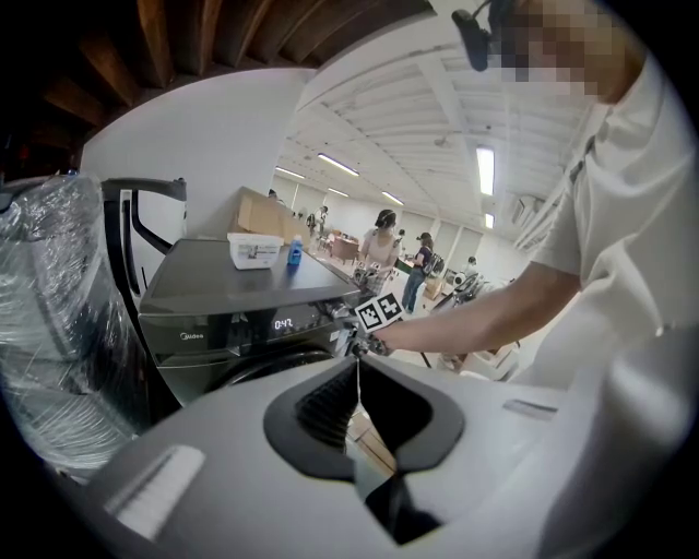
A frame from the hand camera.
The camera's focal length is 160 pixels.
distance from the lit display seen at (x=281, y=325) to the spot at (x=364, y=132) is roughly 10.5 feet
distance from the spot at (x=452, y=262) to the spot at (x=209, y=258) is roughly 17.1 feet
distance from the spot at (x=492, y=207) to the spot at (x=355, y=188) is roughly 11.9 feet
distance from the spot at (x=348, y=149) to the spot at (x=300, y=211) is roughly 8.2 feet
Relative to the camera, the lit display seen at (x=281, y=325) sits at a depth of 1.2 feet.
The picture puts the spot at (x=209, y=258) at a depth of 1.4 feet.
Ranking the spot at (x=364, y=132) and the spot at (x=452, y=262) by depth, the farther comes out as the spot at (x=452, y=262).
